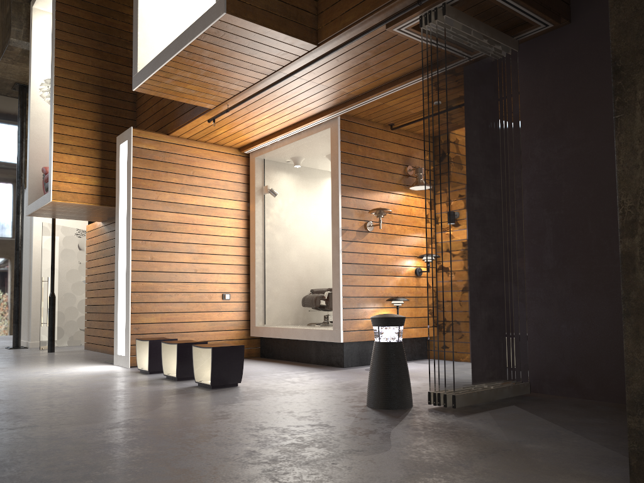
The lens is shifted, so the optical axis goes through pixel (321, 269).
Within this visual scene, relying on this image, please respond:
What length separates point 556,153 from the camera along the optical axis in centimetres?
466

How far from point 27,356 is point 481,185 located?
7.74 m

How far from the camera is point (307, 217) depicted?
341 inches

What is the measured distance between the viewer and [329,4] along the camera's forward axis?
190 inches

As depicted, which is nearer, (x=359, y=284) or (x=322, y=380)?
(x=322, y=380)

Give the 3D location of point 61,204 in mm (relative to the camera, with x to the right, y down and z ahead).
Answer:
(-3698, -917, 7902)

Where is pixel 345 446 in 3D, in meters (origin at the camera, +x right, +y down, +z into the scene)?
(0.13, 0.96, 3.03)

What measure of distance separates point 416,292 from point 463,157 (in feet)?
11.2

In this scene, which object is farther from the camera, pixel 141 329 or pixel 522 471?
pixel 141 329

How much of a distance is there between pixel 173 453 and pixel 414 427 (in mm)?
1456

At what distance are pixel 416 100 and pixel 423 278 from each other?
2.36 meters

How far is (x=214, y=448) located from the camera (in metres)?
3.02

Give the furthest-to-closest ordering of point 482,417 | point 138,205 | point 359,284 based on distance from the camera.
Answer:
point 138,205
point 359,284
point 482,417

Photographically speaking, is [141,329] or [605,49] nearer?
[605,49]

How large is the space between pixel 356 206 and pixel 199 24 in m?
2.85

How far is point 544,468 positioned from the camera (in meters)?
2.58

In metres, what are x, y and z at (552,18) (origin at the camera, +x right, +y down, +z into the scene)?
(1.82, -1.98, 4.40)

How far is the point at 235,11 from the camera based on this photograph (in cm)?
444

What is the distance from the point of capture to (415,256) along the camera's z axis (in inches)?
291

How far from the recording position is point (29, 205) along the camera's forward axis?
8.65 meters

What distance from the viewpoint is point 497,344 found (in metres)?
4.30

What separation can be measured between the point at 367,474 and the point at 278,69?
417cm

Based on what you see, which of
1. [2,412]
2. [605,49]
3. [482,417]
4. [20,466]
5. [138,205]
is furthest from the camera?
[138,205]
